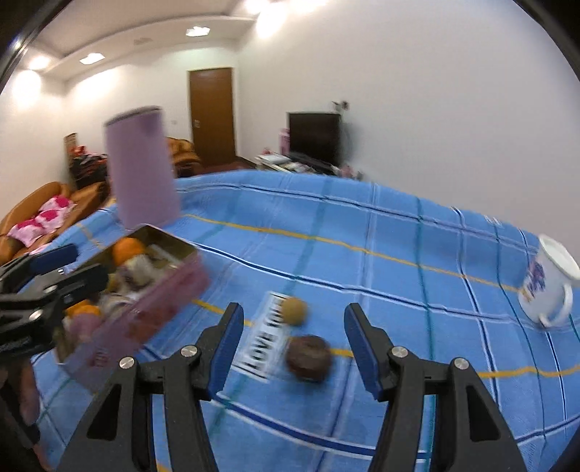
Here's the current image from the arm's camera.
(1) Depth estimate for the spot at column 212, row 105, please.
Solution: 3.42 metres.
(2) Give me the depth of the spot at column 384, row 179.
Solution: 1.47 metres.
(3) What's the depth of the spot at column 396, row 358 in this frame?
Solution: 0.07 metres.
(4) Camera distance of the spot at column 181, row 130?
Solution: 3.39 metres.
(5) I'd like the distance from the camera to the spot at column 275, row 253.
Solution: 0.30 metres.
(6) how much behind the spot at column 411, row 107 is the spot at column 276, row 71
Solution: 1.11 metres.
